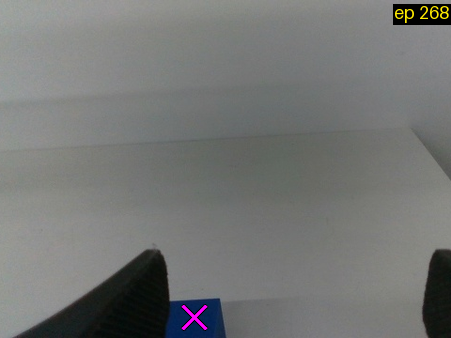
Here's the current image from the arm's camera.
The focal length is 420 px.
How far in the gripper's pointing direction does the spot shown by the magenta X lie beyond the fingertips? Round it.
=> Around 12 centimetres
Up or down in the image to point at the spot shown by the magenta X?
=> Down
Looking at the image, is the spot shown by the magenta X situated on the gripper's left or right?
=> Left
